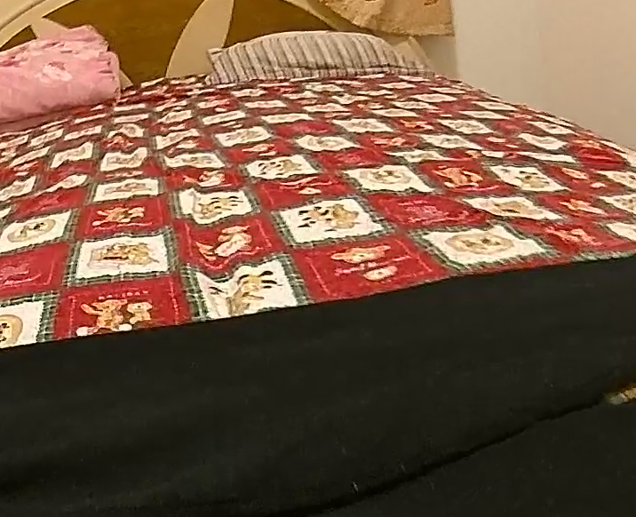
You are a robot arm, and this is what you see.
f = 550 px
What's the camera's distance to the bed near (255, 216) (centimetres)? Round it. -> Around 51 centimetres.
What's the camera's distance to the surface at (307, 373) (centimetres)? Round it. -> Around 26 centimetres.
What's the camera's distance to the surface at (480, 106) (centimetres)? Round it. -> Around 108 centimetres.
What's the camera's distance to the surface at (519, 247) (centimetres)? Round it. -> Around 39 centimetres.
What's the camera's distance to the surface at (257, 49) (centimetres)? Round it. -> Around 153 centimetres.
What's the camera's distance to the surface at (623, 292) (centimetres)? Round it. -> Around 30 centimetres.
